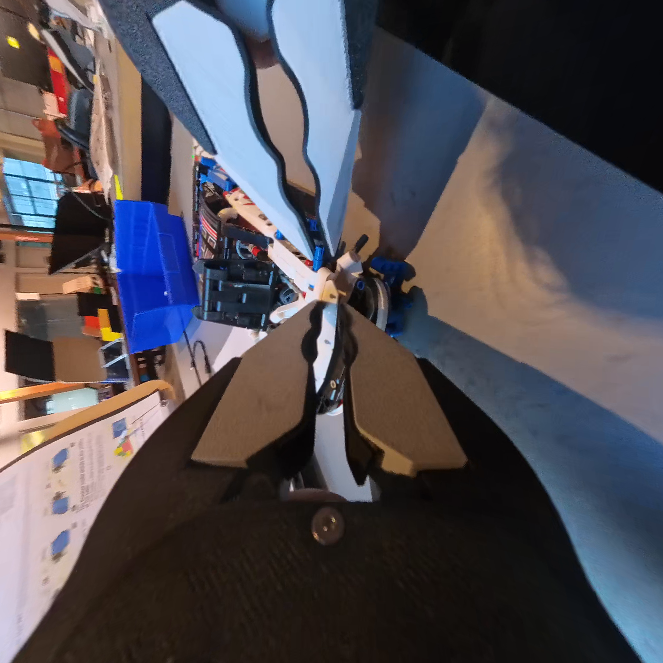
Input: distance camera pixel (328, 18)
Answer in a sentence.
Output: It's about 9.4 centimeters away.
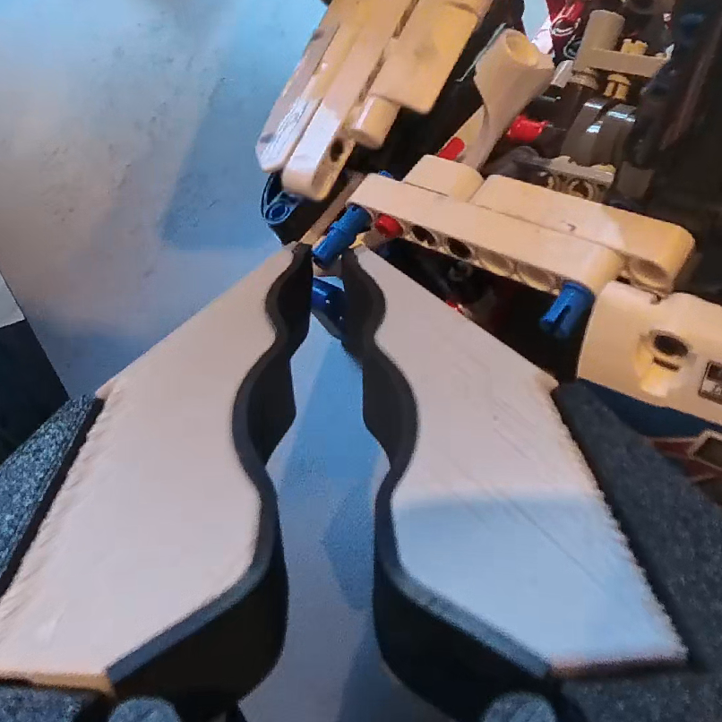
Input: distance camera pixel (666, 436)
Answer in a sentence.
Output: It's about 11.7 centimeters away.
